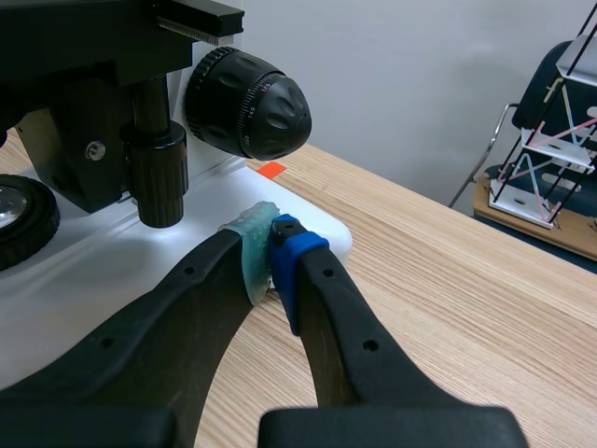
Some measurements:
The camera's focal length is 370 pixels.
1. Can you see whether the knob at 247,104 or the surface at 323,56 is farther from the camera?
The surface at 323,56
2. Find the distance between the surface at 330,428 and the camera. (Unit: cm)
4.2 cm
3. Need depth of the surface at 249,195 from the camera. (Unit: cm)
25.9 cm
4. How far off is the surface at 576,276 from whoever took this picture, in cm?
33.7 cm
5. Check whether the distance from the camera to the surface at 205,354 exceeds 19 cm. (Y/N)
N
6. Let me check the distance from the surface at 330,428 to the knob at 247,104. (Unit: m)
0.170 m
